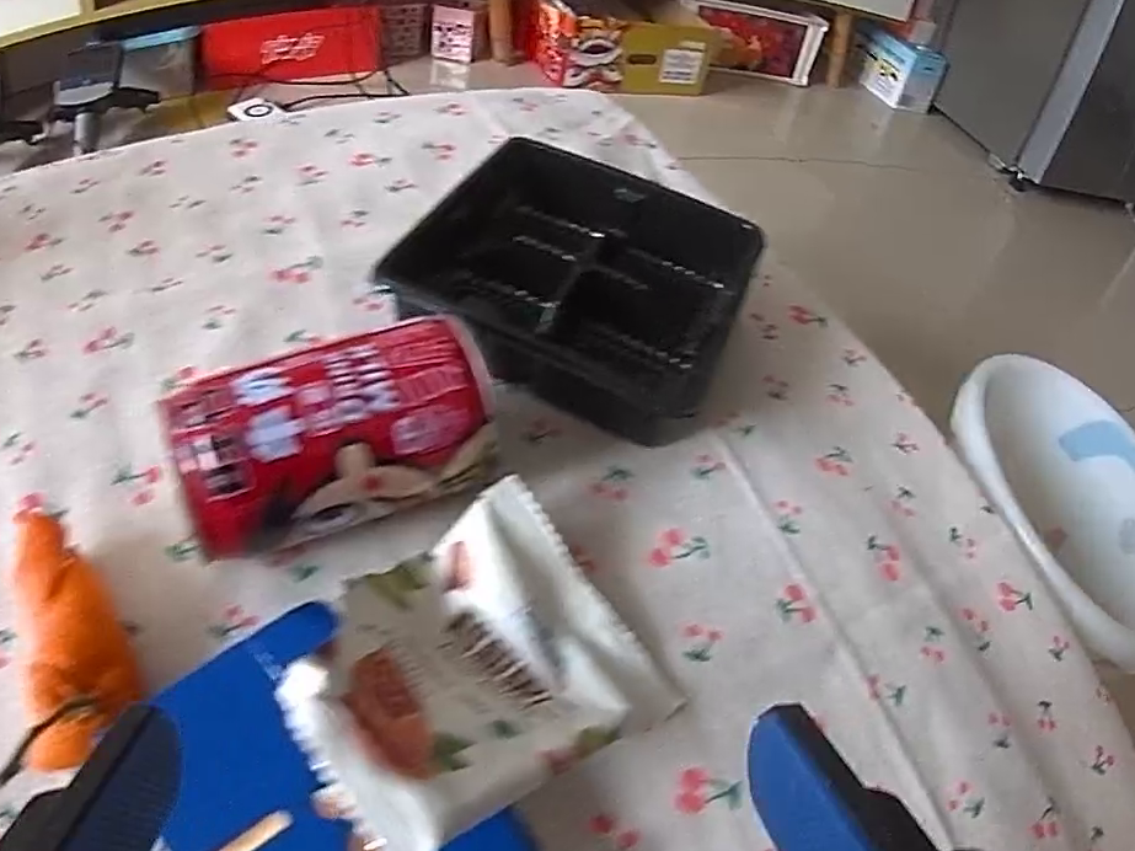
(1) check: width of the red can at (x=340, y=433) < 10 cm? (yes/no)
Solution: Yes.
(2) Work out how long the red can at (x=340, y=433) is.
Solution: 8.2 cm.
